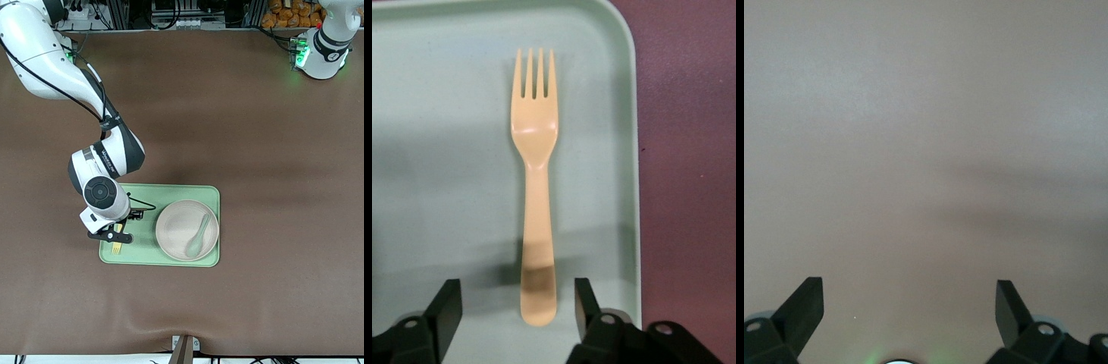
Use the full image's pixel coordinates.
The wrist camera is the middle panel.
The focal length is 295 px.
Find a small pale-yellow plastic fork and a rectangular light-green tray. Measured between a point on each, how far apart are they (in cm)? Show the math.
Small pale-yellow plastic fork: pixel (535, 182), depth: about 15.8 cm
Rectangular light-green tray: pixel (406, 151), depth: about 15.8 cm
Gap in the image plane: about 7.2 cm
Depth gap = 15.8 - 15.8 = 0.0 cm
Total distance = sqrt(gap in the image plane^2 + depth gap^2) = sqrt(7.2^2 + 0.0^2) = 7.2 cm
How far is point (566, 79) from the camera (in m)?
0.156
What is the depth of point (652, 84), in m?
0.163
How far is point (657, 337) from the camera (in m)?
0.099
